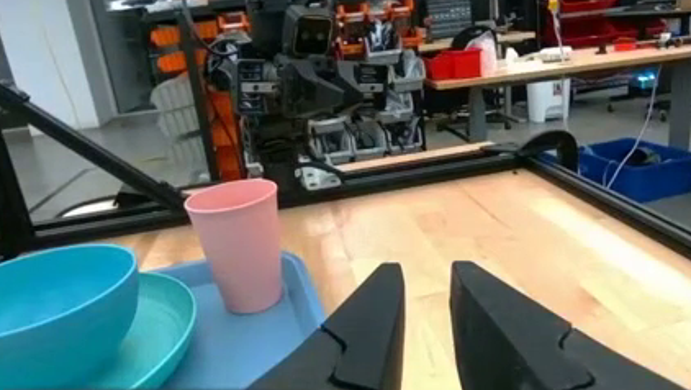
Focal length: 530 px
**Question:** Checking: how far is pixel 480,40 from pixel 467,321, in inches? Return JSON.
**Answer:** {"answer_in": 98.2}

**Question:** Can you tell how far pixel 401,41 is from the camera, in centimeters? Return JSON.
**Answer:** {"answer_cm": 235.3}

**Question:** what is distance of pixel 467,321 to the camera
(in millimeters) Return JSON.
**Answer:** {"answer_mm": 89}

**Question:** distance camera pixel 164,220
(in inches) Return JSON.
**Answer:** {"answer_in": 29.2}

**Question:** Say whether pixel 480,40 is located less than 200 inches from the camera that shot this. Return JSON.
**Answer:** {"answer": true}

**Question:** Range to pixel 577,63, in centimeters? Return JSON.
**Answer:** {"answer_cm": 247.2}

